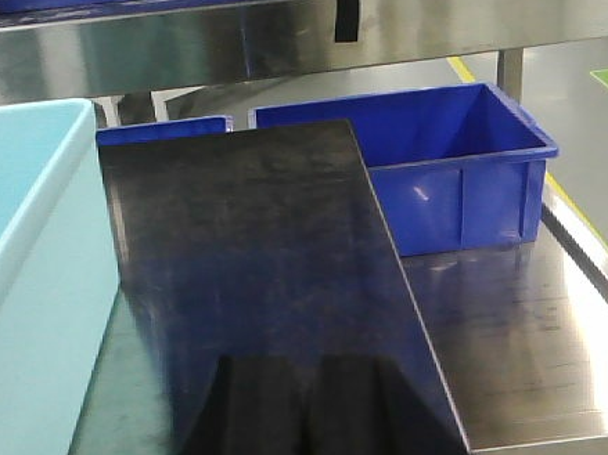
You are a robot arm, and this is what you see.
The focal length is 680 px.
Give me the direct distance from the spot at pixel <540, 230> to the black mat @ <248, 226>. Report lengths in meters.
0.871 m

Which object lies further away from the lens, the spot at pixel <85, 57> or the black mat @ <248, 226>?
The spot at pixel <85, 57>

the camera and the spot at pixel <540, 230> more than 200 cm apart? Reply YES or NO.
NO

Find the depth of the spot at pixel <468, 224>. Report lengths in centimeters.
112.9 cm

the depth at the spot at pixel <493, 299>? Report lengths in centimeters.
103.5 cm

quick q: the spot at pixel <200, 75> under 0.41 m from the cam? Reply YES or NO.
NO

